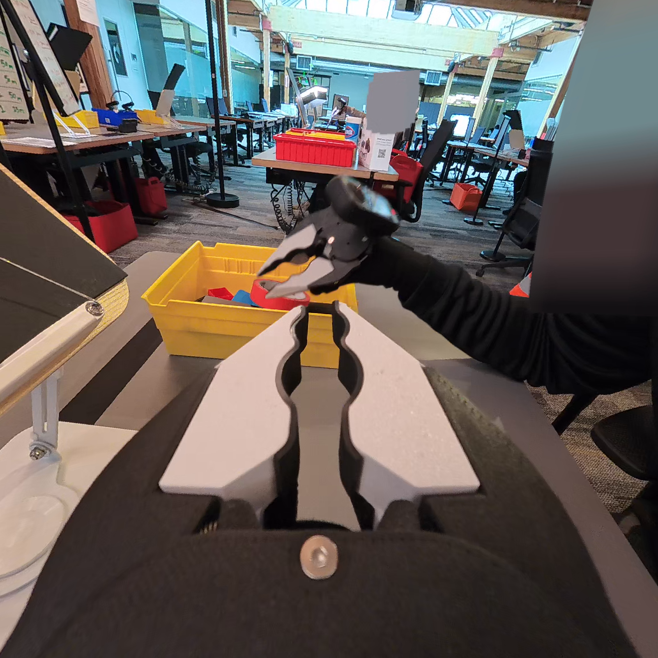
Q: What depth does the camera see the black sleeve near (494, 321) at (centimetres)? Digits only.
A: 42.5
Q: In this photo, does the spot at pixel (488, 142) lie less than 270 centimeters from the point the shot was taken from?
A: No
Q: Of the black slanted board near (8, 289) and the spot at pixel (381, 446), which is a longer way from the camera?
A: black slanted board near (8, 289)
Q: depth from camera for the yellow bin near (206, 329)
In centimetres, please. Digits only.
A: 42.3
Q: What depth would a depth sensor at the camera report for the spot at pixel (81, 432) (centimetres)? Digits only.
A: 33.5
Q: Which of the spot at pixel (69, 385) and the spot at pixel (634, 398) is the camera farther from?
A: spot at pixel (634, 398)
